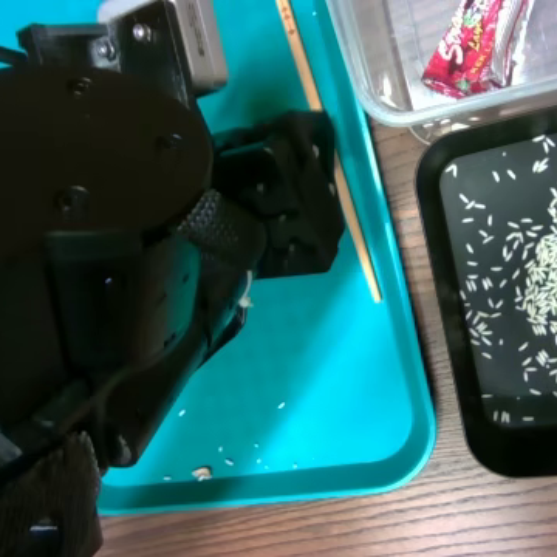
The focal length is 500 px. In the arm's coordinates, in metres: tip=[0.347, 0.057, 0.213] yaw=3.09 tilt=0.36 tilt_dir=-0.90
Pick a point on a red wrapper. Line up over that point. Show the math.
Red wrapper: at (458, 76)
Spot straight below the gripper: (421, 278)
Gap right in the picture ≈ 0.017 m
Gap up in the picture ≈ 0.111 m
Picture right, in the arm's axes = (cos(yaw), sin(yaw)) = (cos(3.09), sin(3.09)) = (-0.999, 0.052)
Picture up, in the arm's axes = (-sin(yaw), cos(yaw)) = (-0.052, -0.999)
Move = gap right × picture right + gap up × picture up = 0.017 × (-0.999, 0.052) + 0.111 × (-0.052, -0.999) = (-0.023, -0.110) m
New position = tip + move = (0.347, 0.057) + (-0.023, -0.110) = (0.324, -0.053) m
Length of the move = √((-0.023)² + (-0.110)²) = 0.112 m
Lined up before moving (within 0.02 m)? 0.112 ≥ 0.02, so no
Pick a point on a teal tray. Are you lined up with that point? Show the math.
Teal tray: at (322, 356)
Spot straight below the gripper: (421, 278)
Gap right in the picture ≈ -0.061 m
Gap up in the picture ≈ -0.054 m
Picture right, in the arm's axes = (cos(yaw), sin(yaw)) = (cos(3.09), sin(3.09)) = (-0.999, 0.052)
Picture up, in the arm's axes = (-sin(yaw), cos(yaw)) = (-0.052, -0.999)
Move = gap right × picture right + gap up × picture up = -0.061 × (-0.999, 0.052) + (-0.054) × (-0.052, -0.999) = (0.064, 0.051) m
New position = tip + move = (0.347, 0.057) + (0.064, 0.051) = (0.411, 0.108) m
Length of the move = √(0.064² + 0.051²) = 0.082 m
Lined up (within 0.02 m)? 0.082 ≥ 0.02, so no
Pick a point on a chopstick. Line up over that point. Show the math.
Chopstick: at (359, 242)
Spot straight below the gripper: (421, 278)
Gap right in the picture ≈ -0.038 m
Gap up in the picture ≈ 0.021 m
Picture right, in the arm's axes = (cos(yaw), sin(yaw)) = (cos(3.09), sin(3.09)) = (-0.999, 0.052)
Picture up, in the arm's axes = (-sin(yaw), cos(yaw)) = (-0.052, -0.999)
Move = gap right × picture right + gap up × picture up = -0.038 × (-0.999, 0.052) + 0.021 × (-0.052, -0.999) = (0.037, -0.023) m
New position = tip + move = (0.347, 0.057) + (0.037, -0.023) = (0.384, 0.034) m
Length of the move = √(0.037² + (-0.023)²) = 0.044 m
Lined up before moving (within 0.02 m)? 0.044 ≥ 0.02, so no
